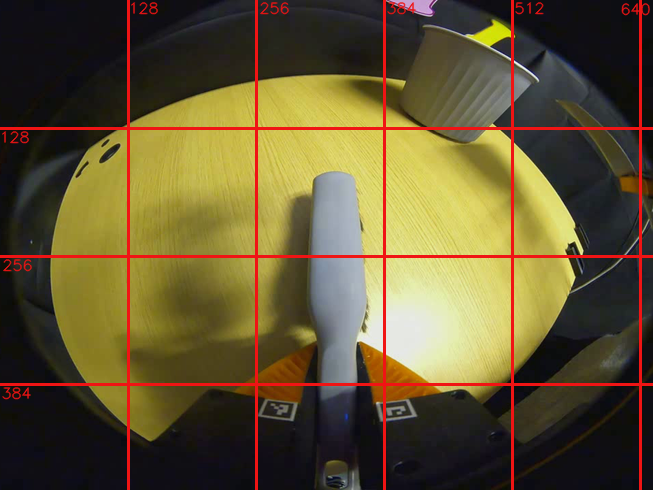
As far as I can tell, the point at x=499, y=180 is two hundred sixty-five millimetres from the camera.
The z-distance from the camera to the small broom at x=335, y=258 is one hundred twenty-five millimetres.
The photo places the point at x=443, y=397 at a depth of sixty millimetres.
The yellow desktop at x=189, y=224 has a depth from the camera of one hundred eighty-one millimetres.
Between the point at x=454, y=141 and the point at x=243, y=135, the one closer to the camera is the point at x=243, y=135.
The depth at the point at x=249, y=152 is two hundred twenty-one millimetres.
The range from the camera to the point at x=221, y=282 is one hundred sixty-eight millimetres.
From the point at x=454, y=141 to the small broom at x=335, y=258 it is three hundred thirty-six millimetres.
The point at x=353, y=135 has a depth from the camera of two hundred fifty-three millimetres.
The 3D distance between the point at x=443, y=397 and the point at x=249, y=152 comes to two hundred eighty-nine millimetres.
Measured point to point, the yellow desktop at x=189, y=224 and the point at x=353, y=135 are two hundred thirty-one millimetres apart.
